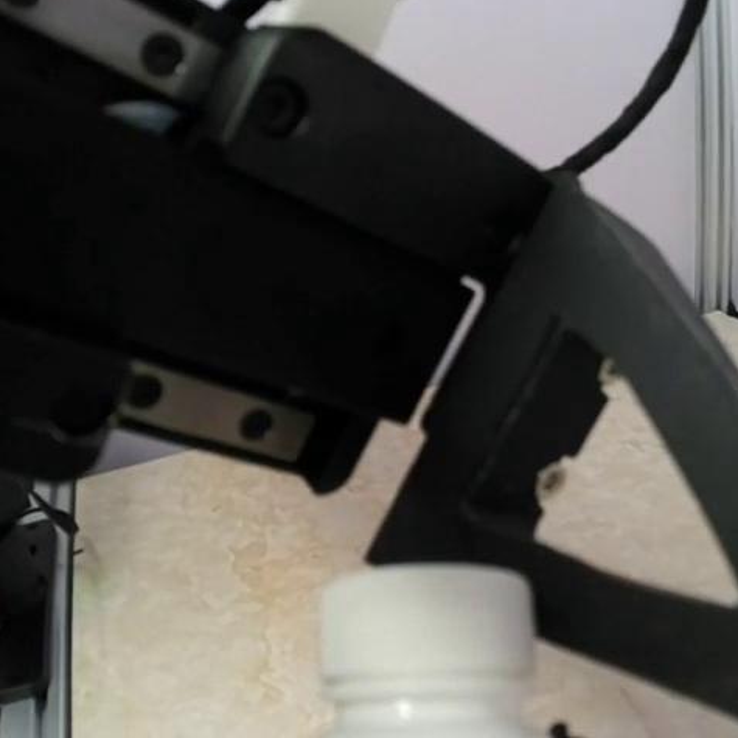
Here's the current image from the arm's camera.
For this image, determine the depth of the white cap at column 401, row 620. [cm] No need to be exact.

8 centimeters

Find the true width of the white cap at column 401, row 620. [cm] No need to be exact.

1 centimeter

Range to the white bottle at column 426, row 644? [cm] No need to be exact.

8 centimeters

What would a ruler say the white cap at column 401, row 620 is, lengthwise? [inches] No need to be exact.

1 inch

